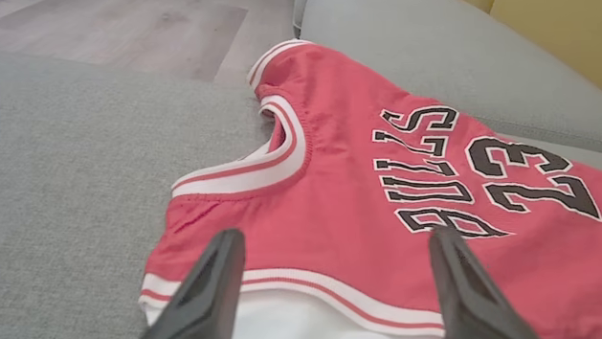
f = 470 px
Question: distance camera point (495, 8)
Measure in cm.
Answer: 159.8 centimetres.

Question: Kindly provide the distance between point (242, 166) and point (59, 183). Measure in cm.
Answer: 10.1 centimetres.

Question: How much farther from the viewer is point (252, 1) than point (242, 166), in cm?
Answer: 229.6 centimetres.

